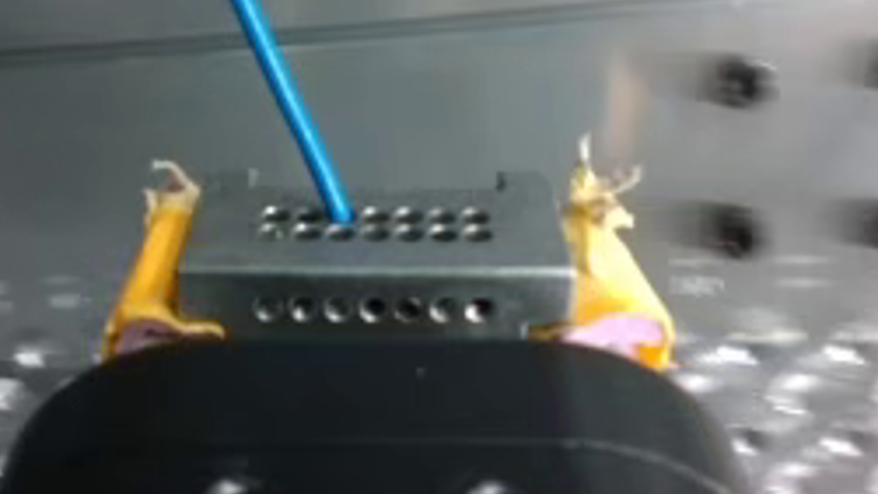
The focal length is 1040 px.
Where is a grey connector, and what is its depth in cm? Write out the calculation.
Location: (369, 282)
Edges: (187, 252), (564, 252)
Span in the image = 564 - 187 = 377 px
True span ~ 4.1 cm
Distance from the camera = focal length * true span / span in the image = 1040 * 4.1 / 377 = 11.3 cm
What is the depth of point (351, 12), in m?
0.214
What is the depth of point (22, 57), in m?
0.232
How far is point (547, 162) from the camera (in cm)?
21.4
